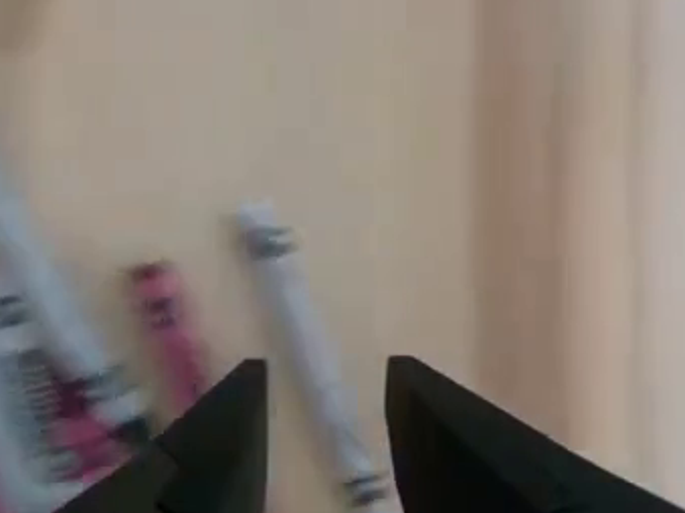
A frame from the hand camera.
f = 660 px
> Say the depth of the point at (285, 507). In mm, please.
150 mm, roughly.
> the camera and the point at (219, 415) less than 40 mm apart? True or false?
false
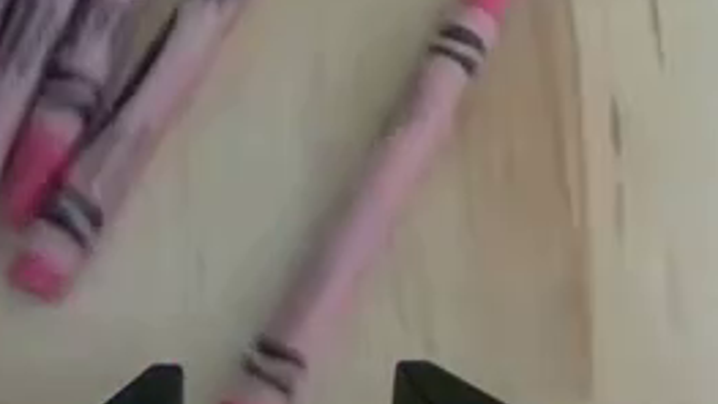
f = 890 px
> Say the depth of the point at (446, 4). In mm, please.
160 mm, roughly.
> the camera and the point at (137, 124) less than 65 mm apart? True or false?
false
